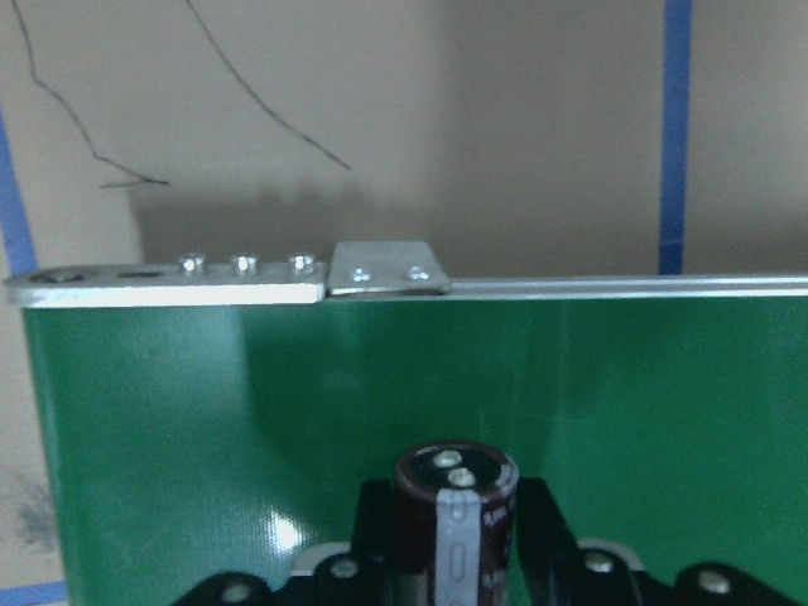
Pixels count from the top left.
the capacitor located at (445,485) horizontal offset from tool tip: 0.4 cm left.
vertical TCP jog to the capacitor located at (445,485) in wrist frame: 1.9 cm up.
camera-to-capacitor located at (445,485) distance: 13.4 cm.
